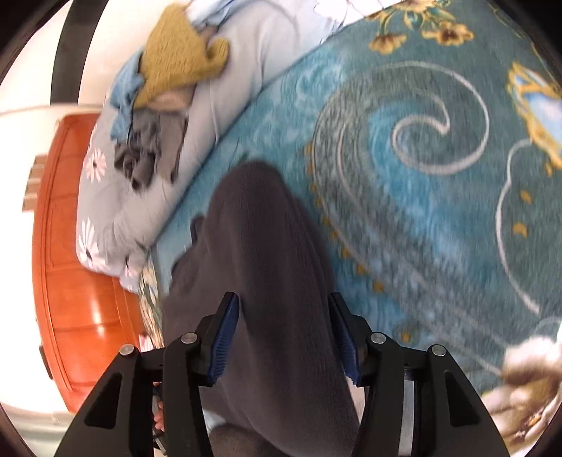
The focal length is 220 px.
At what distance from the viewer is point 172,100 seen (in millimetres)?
208

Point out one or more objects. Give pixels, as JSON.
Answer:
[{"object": "orange wooden bed board", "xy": [67, 267]}]

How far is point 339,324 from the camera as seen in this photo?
0.09 m

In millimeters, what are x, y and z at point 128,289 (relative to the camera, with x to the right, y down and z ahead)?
(-642, 203, 725)

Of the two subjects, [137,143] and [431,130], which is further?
[137,143]

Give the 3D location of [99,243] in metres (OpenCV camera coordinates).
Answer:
(-0.622, 0.008, 0.545)

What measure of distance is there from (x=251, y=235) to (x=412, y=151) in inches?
4.53

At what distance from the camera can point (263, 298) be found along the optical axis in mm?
122

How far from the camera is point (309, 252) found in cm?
12.7

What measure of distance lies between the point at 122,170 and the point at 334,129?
451mm

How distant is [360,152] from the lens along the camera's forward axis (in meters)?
0.13

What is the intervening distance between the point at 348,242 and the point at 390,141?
0.239 feet

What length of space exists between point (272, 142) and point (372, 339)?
176 millimetres

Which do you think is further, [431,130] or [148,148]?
[148,148]

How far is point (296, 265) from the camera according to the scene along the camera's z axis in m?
0.12

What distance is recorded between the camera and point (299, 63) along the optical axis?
0.501ft

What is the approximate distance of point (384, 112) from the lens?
112mm

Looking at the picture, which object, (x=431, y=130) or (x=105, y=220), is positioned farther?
(x=105, y=220)
